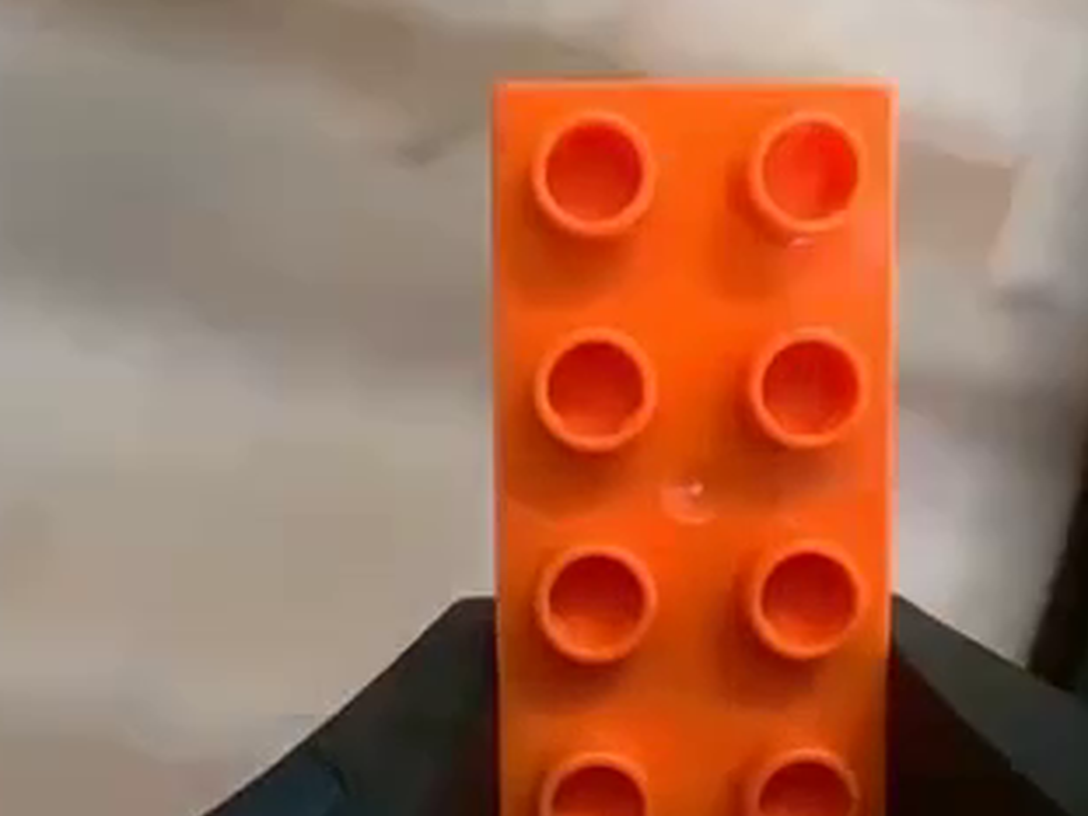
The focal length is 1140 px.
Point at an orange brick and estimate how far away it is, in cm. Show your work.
Position in the image: (690, 197)
Edge pixels: (498, 479), (890, 479)
Size in pixels = 890 - 498 = 392 px
Physical size ~ 3.0 cm
Depth = focal length * physical size / size in pixels = 1140 * 3.0 / 392 = 8.7 cm
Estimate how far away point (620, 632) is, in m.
0.085
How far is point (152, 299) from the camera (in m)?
0.172
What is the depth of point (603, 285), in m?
0.084
